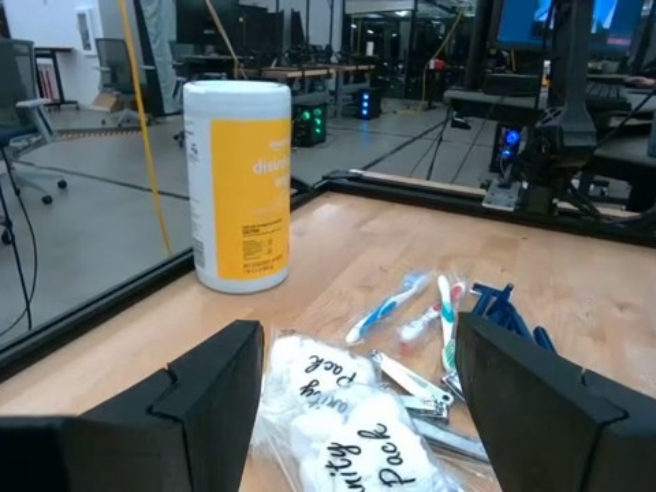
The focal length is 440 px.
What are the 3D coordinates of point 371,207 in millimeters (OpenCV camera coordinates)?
(75, -68, 778)

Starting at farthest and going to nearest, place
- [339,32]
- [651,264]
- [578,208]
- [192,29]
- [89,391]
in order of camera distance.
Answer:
[339,32] → [192,29] → [578,208] → [651,264] → [89,391]

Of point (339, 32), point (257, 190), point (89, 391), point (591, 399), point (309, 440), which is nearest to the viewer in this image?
point (591, 399)

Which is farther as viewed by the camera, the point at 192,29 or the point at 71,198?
the point at 192,29

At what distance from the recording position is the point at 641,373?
0.384 meters

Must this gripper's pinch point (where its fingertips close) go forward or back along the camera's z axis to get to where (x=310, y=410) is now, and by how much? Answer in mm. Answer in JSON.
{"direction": "forward", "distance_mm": 149}

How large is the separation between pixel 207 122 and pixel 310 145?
3.920 meters

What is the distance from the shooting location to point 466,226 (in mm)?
709

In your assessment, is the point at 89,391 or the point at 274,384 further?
the point at 89,391

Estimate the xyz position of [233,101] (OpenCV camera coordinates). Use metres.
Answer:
(-0.085, -0.129, 0.395)

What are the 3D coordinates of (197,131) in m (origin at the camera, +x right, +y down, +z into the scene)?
(-0.123, -0.107, 0.414)

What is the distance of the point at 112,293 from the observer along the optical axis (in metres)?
0.444

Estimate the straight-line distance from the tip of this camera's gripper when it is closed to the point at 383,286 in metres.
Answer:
0.410

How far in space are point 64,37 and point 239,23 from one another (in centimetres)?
218.3

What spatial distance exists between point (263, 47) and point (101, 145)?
6.280 feet

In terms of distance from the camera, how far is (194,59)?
13.381ft

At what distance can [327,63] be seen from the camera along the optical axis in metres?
4.716

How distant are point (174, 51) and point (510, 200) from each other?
4.390 meters

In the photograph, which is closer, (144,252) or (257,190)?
(257,190)

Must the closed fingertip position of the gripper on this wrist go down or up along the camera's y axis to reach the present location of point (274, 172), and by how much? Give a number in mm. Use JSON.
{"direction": "up", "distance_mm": 93}

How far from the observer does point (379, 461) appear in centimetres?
23.5

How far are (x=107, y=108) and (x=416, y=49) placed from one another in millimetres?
3559

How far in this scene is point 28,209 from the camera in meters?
2.893

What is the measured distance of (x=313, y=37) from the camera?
4.929 m

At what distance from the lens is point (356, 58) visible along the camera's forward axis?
4980mm

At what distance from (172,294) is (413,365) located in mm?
265

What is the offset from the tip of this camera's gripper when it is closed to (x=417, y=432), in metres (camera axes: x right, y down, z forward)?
(0.044, 0.088, 0.146)
